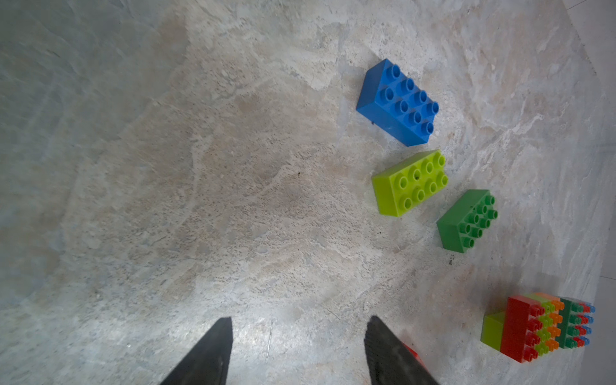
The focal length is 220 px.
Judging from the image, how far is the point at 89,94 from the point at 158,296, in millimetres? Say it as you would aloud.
ninety-seven millimetres
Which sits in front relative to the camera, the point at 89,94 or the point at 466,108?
the point at 89,94
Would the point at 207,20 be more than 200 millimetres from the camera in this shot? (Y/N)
N
